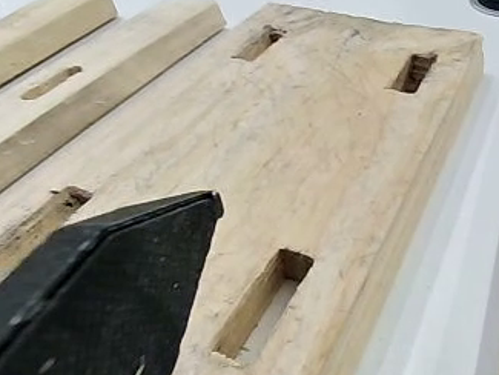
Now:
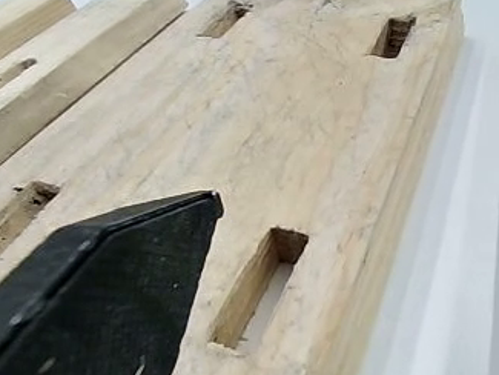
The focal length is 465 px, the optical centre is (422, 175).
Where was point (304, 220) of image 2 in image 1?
[312, 244]
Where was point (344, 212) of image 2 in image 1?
[349, 239]
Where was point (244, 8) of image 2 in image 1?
[278, 33]
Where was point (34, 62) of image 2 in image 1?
[79, 70]
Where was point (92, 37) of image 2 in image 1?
[137, 50]
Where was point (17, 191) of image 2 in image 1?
[53, 193]
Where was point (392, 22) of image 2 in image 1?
[414, 57]
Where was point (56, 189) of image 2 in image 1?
[88, 195]
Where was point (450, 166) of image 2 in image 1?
[455, 200]
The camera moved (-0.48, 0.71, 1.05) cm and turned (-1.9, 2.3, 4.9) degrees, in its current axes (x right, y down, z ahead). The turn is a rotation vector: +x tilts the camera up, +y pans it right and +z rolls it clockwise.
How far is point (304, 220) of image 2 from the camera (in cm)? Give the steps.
Match in image 1: (312, 244)
Lens distortion: small
Without the rotation = (312, 244) rotated by (1.9, -2.3, -4.9) degrees = (298, 239)
Parallax in y = 239 - 220 = 19 px
Pixels from centre = 239 - 175 = 64 px
Depth = (focal length * move down - pixels from centre * move ahead) / parallax = (465 * 0.71 - 64 * 1.05) / 19 = (330.15 - 67.2) / 19 = 262.95 / 19 = 13.8 cm
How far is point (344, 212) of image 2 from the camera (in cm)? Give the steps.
Match in image 1: (349, 239)
Lens distortion: small
Without the rotation = (349, 239) rotated by (1.9, -2.3, -4.9) degrees = (335, 231)
Parallax in y = 231 - 212 = 19 px
Pixels from centre = 231 - 175 = 56 px
Depth = (focal length * move down - pixels from centre * move ahead) / parallax = (465 * 0.71 - 56 * 1.05) / 19 = (330.15 - 58.8) / 19 = 271.35 / 19 = 14.3 cm
